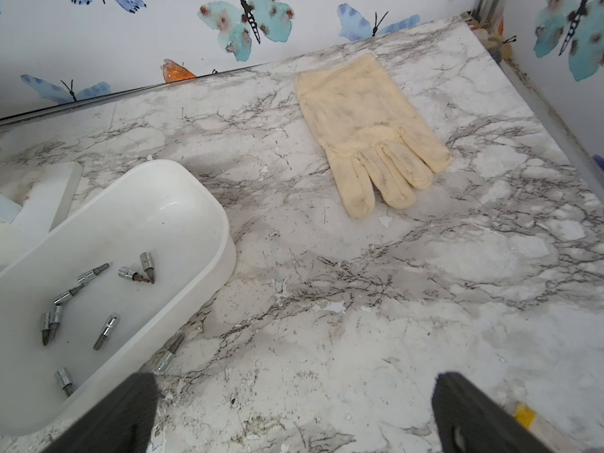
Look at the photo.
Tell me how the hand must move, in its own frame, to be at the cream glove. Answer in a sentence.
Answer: It's 101 millimetres right, 14 millimetres up and 318 millimetres forward.
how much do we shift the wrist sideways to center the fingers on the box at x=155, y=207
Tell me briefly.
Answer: About 171 millimetres left.
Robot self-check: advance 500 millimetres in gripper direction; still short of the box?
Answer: No.
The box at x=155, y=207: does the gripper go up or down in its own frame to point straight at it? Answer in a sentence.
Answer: In the end effector's frame, pointing straight at the box at x=155, y=207 requires the gripper to move down.
